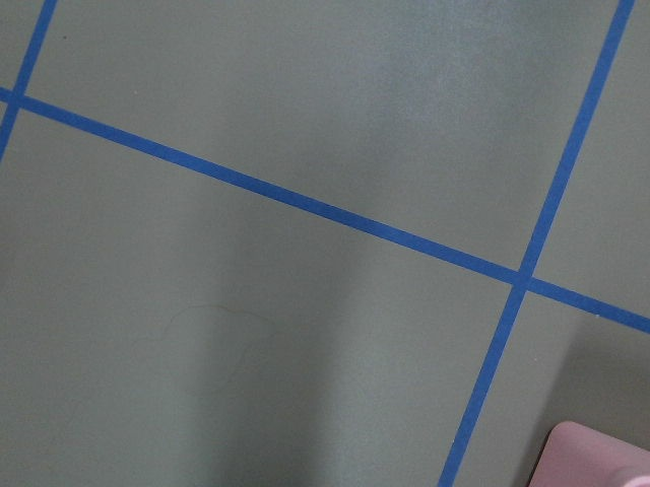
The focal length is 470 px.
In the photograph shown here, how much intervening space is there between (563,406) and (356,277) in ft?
0.55

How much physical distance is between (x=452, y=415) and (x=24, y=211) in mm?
350

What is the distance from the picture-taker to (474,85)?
0.33m

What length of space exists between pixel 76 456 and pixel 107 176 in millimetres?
212

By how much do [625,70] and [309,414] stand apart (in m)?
0.33

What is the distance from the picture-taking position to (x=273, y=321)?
1.118 feet

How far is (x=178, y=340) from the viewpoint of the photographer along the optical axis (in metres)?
0.35

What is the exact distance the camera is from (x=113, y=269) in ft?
1.15

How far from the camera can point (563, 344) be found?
32.4cm

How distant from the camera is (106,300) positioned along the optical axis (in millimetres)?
351

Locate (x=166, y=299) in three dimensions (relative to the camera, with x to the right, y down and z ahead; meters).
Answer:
(-0.118, 0.043, 0.347)

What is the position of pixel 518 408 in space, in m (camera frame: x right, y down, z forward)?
(0.134, 0.116, 0.327)

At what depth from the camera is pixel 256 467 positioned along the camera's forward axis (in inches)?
13.46

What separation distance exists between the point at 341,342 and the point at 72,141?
251mm

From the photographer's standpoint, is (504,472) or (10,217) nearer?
(504,472)

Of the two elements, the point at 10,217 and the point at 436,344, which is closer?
the point at 436,344

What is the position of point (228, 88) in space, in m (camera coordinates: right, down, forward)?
(-0.072, -0.112, 0.343)

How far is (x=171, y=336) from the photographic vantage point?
1.138 ft

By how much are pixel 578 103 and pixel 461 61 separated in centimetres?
8.5

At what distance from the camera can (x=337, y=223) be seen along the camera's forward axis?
1.105 feet
